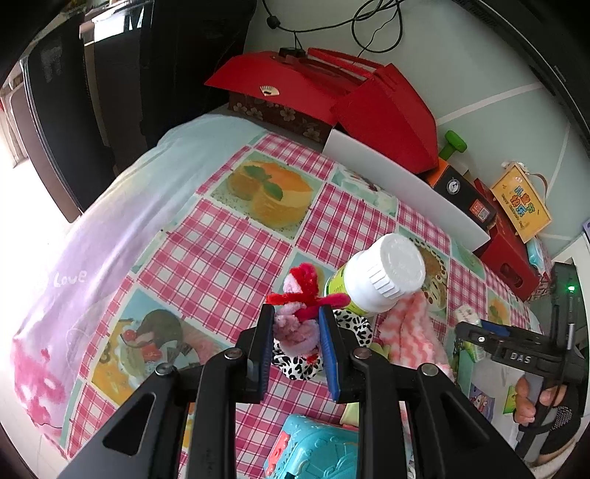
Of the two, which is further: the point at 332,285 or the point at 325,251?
the point at 325,251

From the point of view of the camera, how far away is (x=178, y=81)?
33.3 centimetres

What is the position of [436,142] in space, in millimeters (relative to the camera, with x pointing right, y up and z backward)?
(302, 235, -368)

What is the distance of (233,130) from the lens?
1.069 feet

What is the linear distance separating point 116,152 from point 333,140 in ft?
2.032

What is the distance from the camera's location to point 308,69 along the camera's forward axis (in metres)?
0.375

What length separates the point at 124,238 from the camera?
0.196 meters

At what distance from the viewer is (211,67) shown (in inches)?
14.78

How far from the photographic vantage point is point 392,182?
378 millimetres

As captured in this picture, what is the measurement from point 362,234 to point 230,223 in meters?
0.169

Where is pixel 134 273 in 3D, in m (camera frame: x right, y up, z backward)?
(-0.159, -0.020, -0.184)

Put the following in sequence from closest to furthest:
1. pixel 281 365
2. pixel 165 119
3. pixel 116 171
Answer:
pixel 281 365
pixel 165 119
pixel 116 171

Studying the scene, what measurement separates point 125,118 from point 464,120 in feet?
3.012

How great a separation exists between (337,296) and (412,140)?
334mm

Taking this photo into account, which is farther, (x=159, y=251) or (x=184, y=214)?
(x=184, y=214)

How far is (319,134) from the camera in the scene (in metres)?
0.490

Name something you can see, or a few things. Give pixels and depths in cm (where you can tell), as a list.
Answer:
- leopard-print scrunchie (354, 328)
- fuzzy pink-and-red pipe-cleaner toy (299, 310): 12.1 cm
- tabletop (221, 258): 22.4 cm

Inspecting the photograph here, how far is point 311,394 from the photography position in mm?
186
